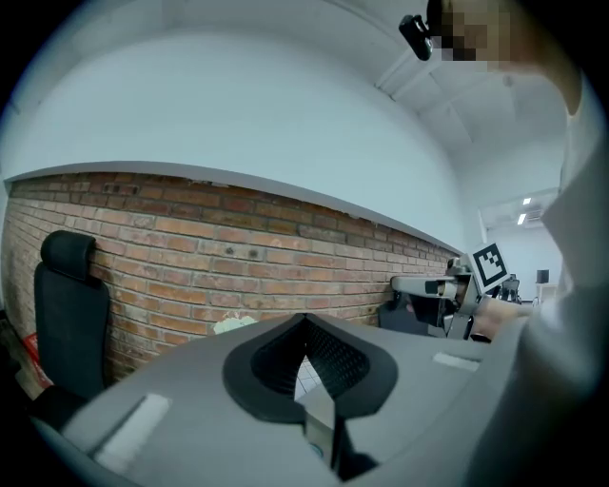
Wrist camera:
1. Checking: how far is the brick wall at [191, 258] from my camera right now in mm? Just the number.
423
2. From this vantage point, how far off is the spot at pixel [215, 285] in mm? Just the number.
443
